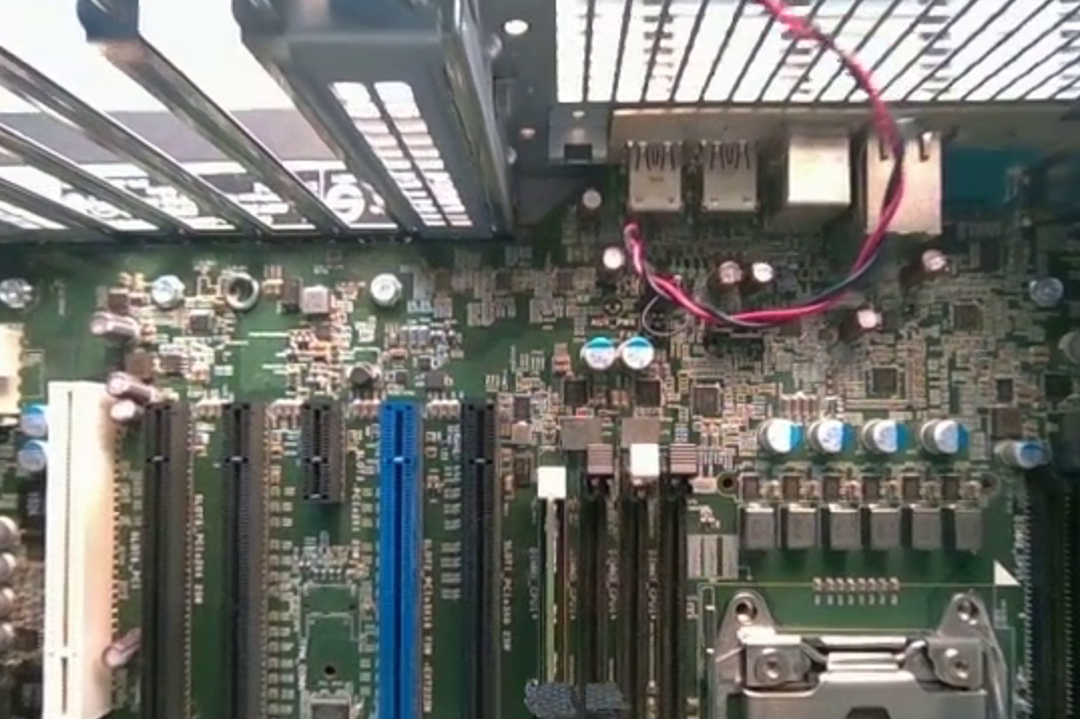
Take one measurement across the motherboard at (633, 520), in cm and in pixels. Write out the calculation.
True size ≈ 26.3 cm
Edges: (23, 538), (1027, 510)
Size in the image = √((1027 - 23)² + (538 - 510)²) = 1004 px
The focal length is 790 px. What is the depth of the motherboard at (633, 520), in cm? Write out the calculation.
Depth = focal length × true size / size in the image = 790 × 26.3 / 1004 = 20.7 cm
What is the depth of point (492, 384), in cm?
20.7
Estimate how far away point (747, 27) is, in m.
0.14
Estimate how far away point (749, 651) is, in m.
0.20
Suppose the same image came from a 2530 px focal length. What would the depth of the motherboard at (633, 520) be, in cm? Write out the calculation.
Depth = focal length × true size / size in the image = 2530 × 26.3 / 1004 = 66.3 cm
